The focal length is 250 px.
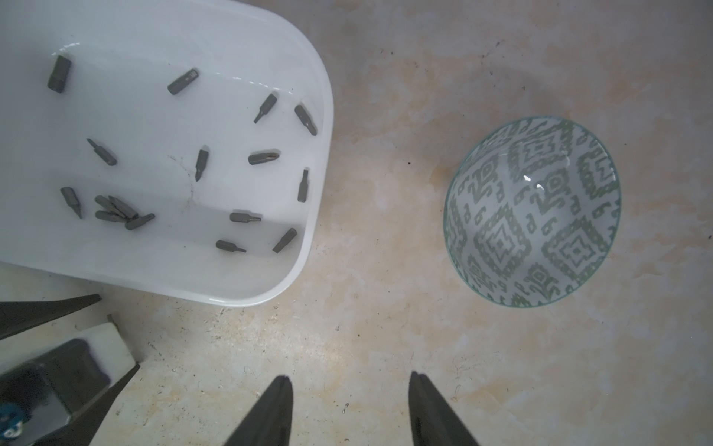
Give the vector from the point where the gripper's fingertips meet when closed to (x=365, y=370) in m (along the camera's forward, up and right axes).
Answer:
(0.146, -0.073, 0.013)

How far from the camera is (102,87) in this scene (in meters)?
0.199

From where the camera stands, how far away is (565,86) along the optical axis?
0.209 meters

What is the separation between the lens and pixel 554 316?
0.238 metres

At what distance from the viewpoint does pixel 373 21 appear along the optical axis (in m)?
0.200

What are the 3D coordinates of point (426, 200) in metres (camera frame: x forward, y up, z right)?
(0.220, 0.027, 0.065)

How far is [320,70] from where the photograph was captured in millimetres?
143

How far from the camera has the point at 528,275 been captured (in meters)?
0.197

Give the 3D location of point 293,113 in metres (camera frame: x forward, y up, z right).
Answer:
(0.205, 0.091, -0.048)

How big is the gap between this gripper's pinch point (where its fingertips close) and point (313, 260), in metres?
0.138

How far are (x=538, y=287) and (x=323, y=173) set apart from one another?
0.175 metres

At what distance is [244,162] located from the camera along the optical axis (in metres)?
0.210

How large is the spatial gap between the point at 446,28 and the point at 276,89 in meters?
0.145

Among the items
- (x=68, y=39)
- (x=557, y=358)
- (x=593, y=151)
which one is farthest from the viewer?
(x=557, y=358)

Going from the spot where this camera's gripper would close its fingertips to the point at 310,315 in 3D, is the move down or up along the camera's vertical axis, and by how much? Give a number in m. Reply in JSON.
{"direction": "down", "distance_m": 0.021}

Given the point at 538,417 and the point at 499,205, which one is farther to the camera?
the point at 538,417

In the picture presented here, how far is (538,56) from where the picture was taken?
20.6 centimetres

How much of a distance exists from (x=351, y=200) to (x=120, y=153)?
0.195 m

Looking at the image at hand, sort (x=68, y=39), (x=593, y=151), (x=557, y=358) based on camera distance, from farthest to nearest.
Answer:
(x=557, y=358)
(x=68, y=39)
(x=593, y=151)

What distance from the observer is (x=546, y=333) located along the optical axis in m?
0.240

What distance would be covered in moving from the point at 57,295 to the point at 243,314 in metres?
0.167

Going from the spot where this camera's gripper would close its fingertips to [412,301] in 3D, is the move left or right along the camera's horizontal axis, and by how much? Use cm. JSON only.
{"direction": "right", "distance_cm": 5.5}

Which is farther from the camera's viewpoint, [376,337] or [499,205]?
[376,337]

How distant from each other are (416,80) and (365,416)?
293mm

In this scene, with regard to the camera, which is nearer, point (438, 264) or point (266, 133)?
point (266, 133)

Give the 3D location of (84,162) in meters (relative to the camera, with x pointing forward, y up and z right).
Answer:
(0.208, 0.055, -0.223)

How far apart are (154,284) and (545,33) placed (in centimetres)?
34.1
